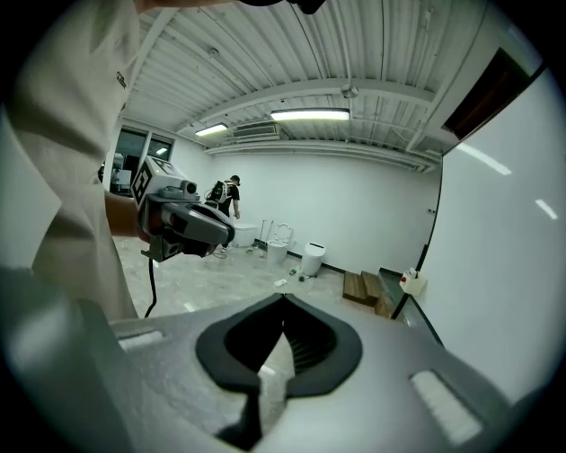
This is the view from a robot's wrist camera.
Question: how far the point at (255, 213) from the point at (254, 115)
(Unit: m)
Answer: 2.36 meters or so.

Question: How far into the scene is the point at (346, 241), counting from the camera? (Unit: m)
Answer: 2.71 meters from the camera.

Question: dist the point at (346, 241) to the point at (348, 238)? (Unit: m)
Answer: roughly 0.07 meters

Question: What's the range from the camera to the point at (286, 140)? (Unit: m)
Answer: About 2.70 meters from the camera.

